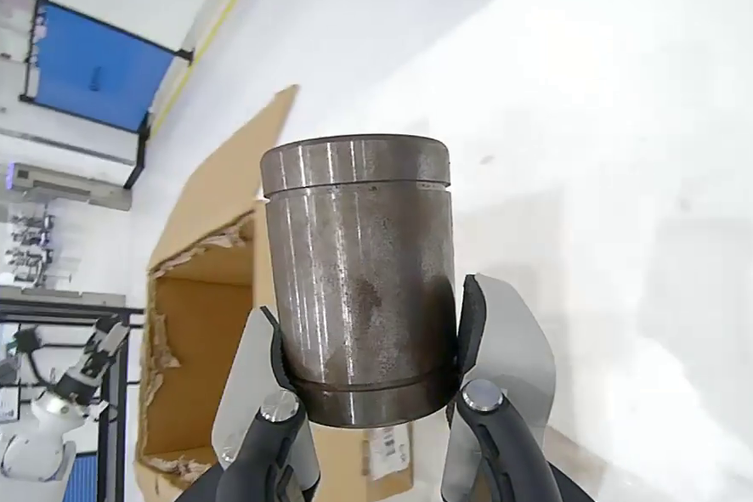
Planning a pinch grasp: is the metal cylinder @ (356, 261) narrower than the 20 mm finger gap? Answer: no
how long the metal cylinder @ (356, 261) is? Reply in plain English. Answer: The estimated length of the metal cylinder @ (356, 261) is 71 mm.
